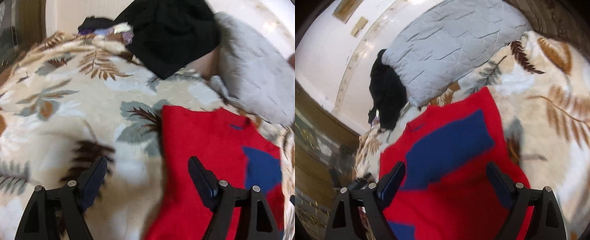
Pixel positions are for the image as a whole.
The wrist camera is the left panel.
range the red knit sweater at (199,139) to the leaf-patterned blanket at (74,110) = 0.22 meters.
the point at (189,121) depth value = 0.23 meters.
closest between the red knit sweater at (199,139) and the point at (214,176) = The point at (214,176).
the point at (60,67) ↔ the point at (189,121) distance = 0.35 meters.
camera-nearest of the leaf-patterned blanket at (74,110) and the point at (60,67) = The leaf-patterned blanket at (74,110).
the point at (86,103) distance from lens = 0.21 meters.
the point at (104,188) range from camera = 0.14 meters.
